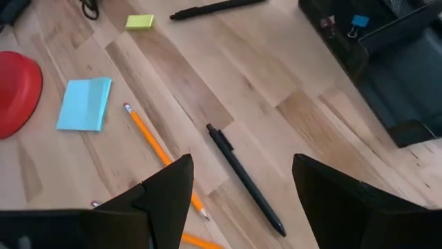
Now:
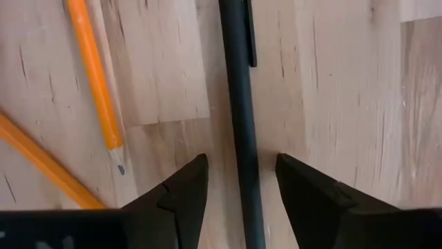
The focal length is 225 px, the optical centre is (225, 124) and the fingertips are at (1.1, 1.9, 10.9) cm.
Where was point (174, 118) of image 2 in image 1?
[217, 185]
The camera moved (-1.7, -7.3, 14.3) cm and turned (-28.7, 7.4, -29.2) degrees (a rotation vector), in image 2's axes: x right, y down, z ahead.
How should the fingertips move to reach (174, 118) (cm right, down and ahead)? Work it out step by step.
Match in image 1: (217, 185)
Lens distortion: small
With the camera's turn undone = (217, 185) rotated by (28.7, -7.4, 29.2) degrees = (188, 55)
Disparity in y = 55 - 118 = -63 px
Pixels from centre = 55 - 124 = -69 px
Depth = (focal length · move down - pixels from centre · move ahead) / disparity = (225 · (-7.3) - (-69) · 14.3) / (-63) = (-1642.5 - (-986.7)) / (-63) = -655.8 / (-63) = 10.4 cm
Right of the camera = (x - centre x) · depth / focal length = (174 - 225) · 10.4 / 225 = -2.4 cm
Down from the camera = (y - centre y) · depth / focal length = (118 - 124) · 10.4 / 225 = -0.3 cm
From the fingertips = (right, down, depth) - fingertips = (-2.4, -0.3, 10.4) - (1.1, 1.9, 10.9) = (-3.5, -2.2, -0.5) cm
Is that point where the fingertips would close? no
